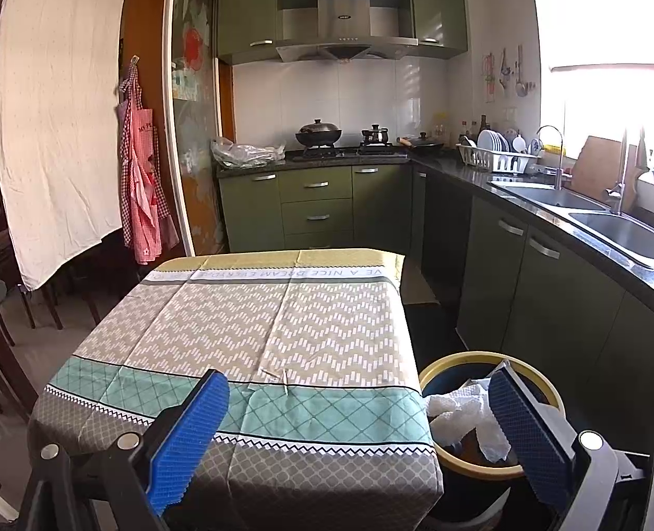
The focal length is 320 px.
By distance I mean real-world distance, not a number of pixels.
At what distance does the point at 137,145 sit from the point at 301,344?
1450 mm

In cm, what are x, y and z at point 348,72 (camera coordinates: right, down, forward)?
(13.9, -152.3, 219.8)

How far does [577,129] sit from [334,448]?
68.78 inches

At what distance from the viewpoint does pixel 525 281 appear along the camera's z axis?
824mm

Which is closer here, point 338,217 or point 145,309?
point 145,309

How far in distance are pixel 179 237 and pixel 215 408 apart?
1.645 metres

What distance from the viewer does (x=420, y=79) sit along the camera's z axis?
221.1 centimetres

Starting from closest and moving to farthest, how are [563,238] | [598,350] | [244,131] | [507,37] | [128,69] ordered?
[598,350] → [563,238] → [128,69] → [507,37] → [244,131]

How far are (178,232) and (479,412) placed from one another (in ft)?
5.199

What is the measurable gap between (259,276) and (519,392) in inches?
25.10

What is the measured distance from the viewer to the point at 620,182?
72.3 cm

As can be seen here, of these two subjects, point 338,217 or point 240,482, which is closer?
point 240,482

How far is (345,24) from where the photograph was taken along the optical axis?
178.0 cm

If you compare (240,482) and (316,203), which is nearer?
(240,482)

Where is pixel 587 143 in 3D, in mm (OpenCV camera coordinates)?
(1139, -575, 1004)

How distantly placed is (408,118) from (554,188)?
1.533 metres

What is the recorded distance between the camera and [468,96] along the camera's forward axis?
1.943 metres

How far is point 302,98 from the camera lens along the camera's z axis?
2.282m

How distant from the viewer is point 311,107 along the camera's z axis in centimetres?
231.3

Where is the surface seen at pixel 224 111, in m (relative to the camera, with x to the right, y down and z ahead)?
(-0.792, -1.166, 2.148)

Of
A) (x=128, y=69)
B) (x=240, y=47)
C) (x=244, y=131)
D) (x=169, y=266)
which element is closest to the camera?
(x=169, y=266)

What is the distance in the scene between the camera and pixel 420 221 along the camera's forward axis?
1.931 metres

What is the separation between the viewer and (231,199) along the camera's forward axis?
208.0 centimetres
